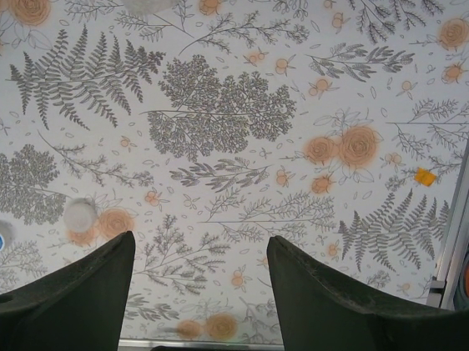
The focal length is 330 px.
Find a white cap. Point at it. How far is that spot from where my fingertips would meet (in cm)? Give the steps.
Where the fingertips would meet: at (199, 240), depth ≈ 14.9 cm
White cap: at (80, 216), depth ≈ 36.9 cm
Forward = object depth − fingertip depth = 36.9 − 14.9 = 22.0 cm
Right of the fingertips ≈ -13.7 cm
Down from the fingertips ≈ 0.2 cm
Straight-line distance = √(forward² + right² + down²) = √(22.0² + (-13.7)² + 0.2²) = 25.9 cm
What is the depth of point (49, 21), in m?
0.320
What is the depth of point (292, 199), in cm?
36.9
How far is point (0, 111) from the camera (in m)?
0.340
